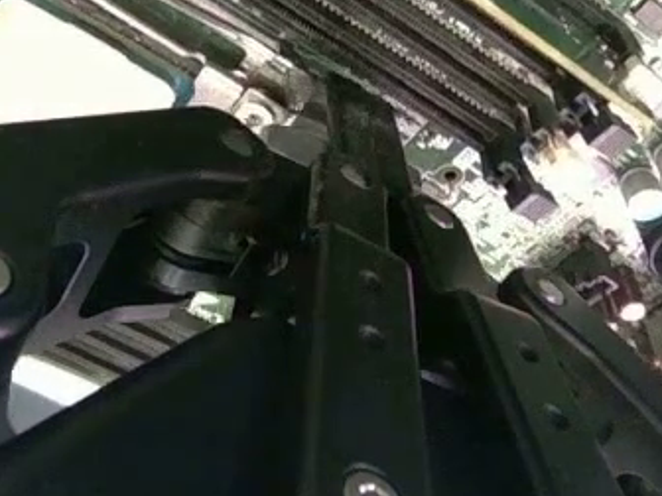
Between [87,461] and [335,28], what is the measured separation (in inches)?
4.14

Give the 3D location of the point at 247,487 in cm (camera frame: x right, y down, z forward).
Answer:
(-0.7, 2.1, 7.0)

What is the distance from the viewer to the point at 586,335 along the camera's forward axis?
113 mm

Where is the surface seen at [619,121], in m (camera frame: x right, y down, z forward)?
(0.053, -0.024, 0.144)

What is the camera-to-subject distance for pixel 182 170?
100mm

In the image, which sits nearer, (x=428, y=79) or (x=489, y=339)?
(x=489, y=339)

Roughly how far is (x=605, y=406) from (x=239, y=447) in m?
0.055

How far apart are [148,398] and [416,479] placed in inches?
0.98

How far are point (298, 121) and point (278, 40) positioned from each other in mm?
17

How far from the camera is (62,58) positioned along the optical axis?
0.150 meters

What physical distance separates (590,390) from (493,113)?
7.0cm

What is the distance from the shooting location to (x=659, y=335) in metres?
0.197

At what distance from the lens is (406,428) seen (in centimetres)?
7.5

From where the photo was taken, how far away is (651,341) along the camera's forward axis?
0.650 feet

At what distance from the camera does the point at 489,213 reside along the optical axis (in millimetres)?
183

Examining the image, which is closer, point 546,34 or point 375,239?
point 375,239

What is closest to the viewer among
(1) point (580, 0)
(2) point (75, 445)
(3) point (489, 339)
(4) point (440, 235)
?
(2) point (75, 445)

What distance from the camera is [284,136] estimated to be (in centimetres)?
13.1

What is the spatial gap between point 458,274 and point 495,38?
58 mm

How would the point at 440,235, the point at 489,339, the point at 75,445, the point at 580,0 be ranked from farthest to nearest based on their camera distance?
the point at 580,0 > the point at 440,235 > the point at 489,339 > the point at 75,445

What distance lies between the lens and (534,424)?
83mm

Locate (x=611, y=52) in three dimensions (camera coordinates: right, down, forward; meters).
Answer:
(0.052, -0.036, 0.143)

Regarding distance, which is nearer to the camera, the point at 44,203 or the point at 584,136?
the point at 44,203
